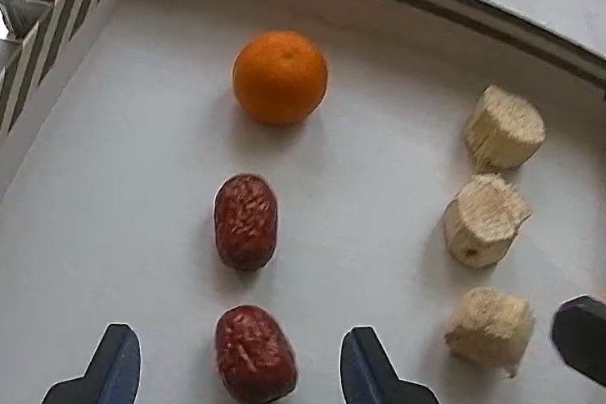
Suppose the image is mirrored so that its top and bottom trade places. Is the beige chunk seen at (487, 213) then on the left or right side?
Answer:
right
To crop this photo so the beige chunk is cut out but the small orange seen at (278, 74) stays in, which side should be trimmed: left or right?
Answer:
right
